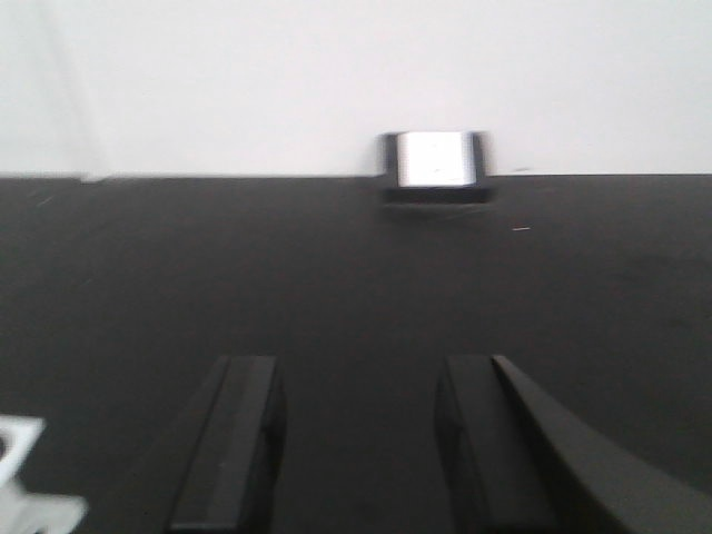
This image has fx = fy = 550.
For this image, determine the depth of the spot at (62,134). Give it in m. 0.806 m
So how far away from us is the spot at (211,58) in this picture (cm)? 73.6 cm
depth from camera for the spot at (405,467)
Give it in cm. 40.6 cm
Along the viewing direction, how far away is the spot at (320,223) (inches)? 27.8 in
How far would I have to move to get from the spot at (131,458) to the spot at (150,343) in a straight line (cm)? 13.1 cm
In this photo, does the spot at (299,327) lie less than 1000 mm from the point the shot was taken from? yes
